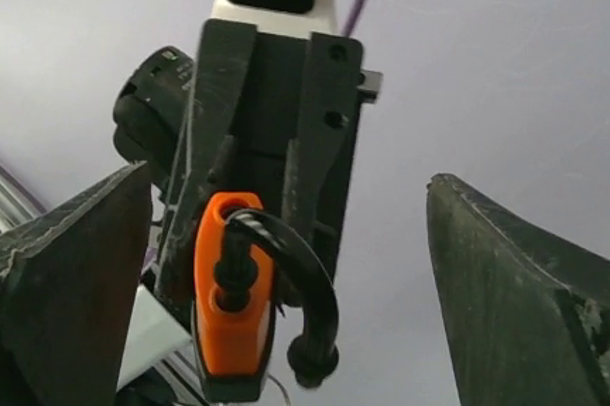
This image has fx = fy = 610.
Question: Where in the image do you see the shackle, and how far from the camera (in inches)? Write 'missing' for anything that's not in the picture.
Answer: (304, 274), 5.7 inches

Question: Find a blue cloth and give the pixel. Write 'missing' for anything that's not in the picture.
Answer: missing

